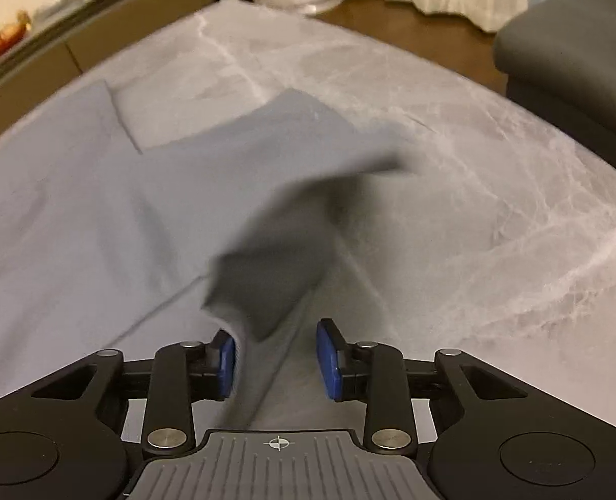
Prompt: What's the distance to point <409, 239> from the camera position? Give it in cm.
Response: Estimated at 22.3 cm.

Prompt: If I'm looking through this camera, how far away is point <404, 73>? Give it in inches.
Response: That's 13.3 in.

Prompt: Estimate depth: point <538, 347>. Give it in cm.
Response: About 17.2 cm from the camera.

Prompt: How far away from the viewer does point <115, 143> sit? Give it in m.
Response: The camera is 0.345 m from point <115, 143>.

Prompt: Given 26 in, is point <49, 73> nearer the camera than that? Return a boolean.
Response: False

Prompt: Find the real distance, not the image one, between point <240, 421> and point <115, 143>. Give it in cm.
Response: Just about 31.7 cm.

